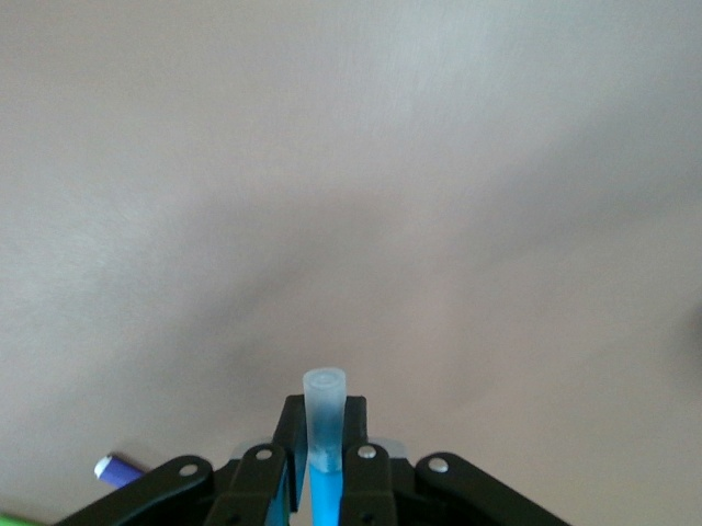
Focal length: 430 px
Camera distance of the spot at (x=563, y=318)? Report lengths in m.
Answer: around 0.303 m
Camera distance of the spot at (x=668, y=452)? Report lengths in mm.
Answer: around 337 mm
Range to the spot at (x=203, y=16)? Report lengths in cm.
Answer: around 24.5 cm
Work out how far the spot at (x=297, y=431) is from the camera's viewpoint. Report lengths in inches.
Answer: around 5.3 in
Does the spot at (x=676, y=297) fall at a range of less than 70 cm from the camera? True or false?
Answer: true
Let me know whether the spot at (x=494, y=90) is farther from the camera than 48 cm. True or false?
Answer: false
